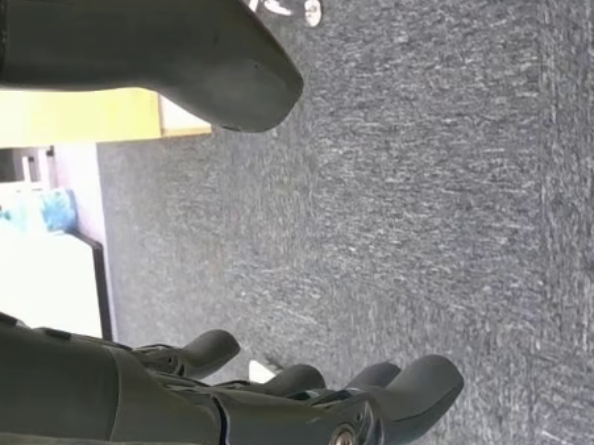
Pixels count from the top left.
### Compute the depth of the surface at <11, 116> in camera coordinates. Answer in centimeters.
119.9 cm

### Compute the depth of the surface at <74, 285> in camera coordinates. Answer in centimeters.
264.7 cm

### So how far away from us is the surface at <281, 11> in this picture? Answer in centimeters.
102.1 cm

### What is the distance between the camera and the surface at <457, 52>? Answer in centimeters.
71.1 cm

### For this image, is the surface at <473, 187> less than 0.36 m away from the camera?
nope

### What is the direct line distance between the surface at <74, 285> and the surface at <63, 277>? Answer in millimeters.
62 mm

